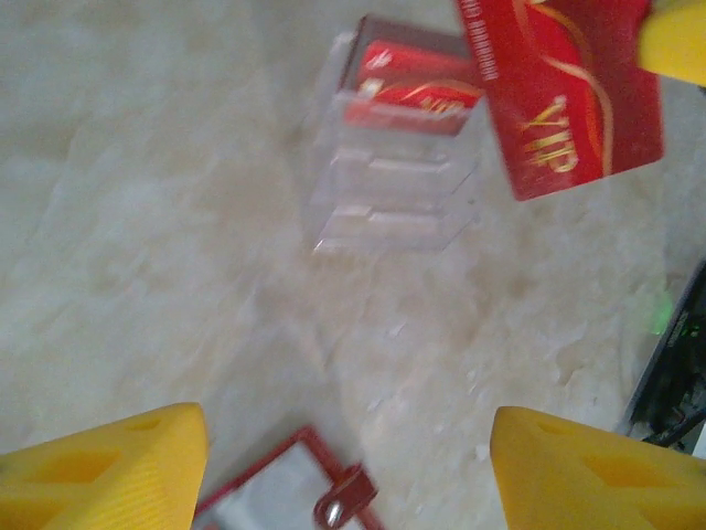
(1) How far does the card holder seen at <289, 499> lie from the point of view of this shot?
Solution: 27.1 cm.
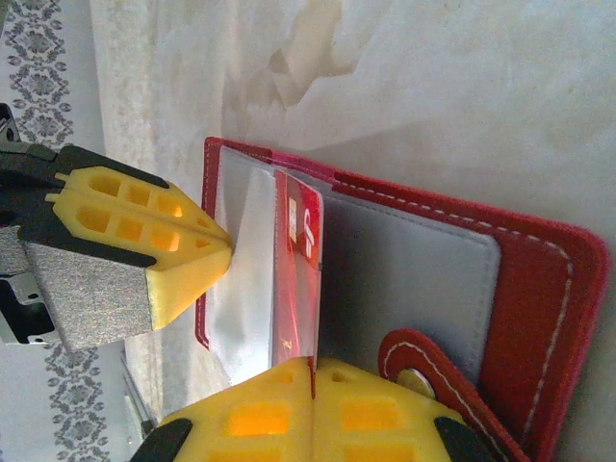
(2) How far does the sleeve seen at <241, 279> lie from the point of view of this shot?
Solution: 15.8 cm.
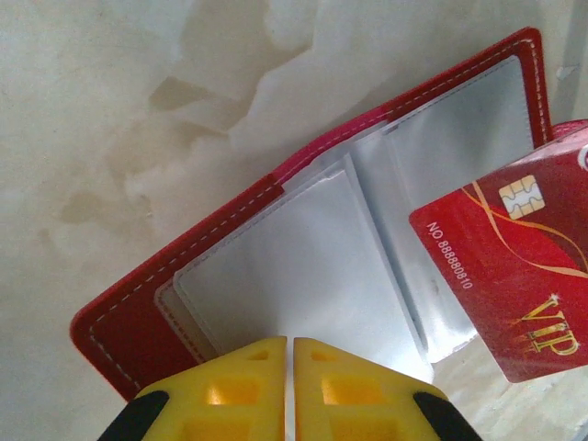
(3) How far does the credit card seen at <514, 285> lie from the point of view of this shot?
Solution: 10.5 cm.
